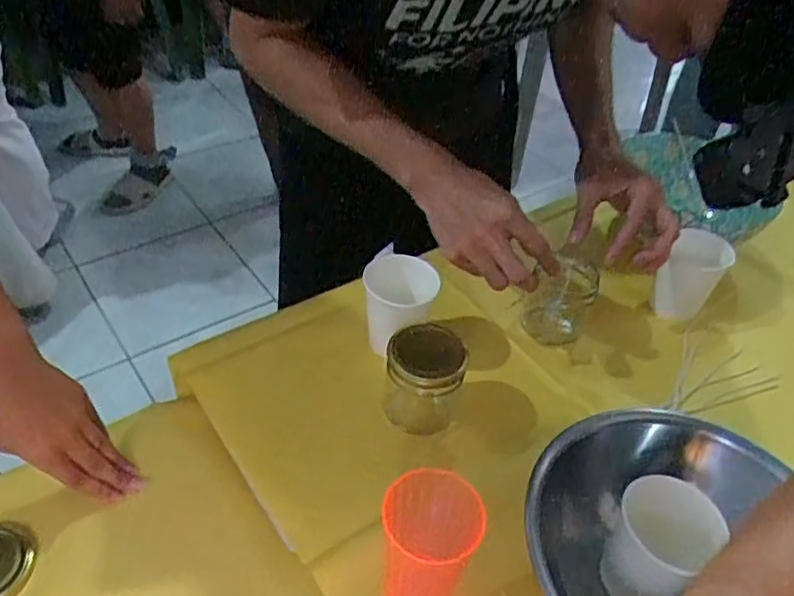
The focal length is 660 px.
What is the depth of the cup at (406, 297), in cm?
66.3
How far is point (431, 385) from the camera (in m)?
0.575
